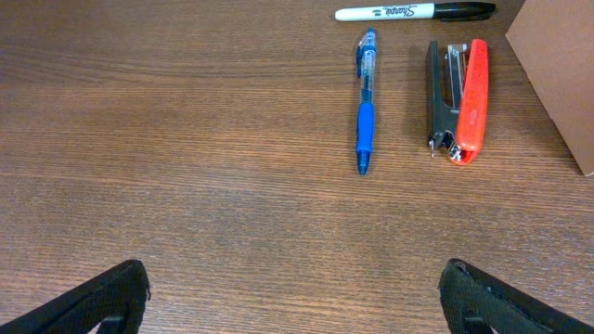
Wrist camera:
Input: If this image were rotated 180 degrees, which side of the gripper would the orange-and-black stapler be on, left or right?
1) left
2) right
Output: 1
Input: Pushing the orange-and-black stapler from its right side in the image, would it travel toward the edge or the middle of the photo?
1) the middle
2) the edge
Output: 1
